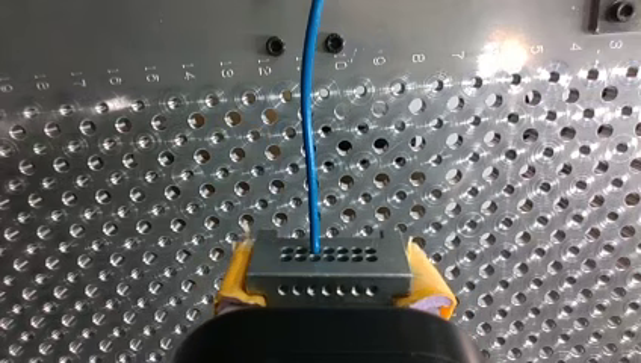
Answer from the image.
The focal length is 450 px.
Is the gap between the camera and the surface at (x=538, y=226) smaller than 11 cm? (Y/N)
=> N.
Straight-line distance, the surface at (x=393, y=106) to the surface at (x=448, y=136)? Roughly is fine.
=> 3 cm.
How far is the surface at (x=469, y=108) from me, looking through this camera? Roughly is fine.
=> 24 cm.
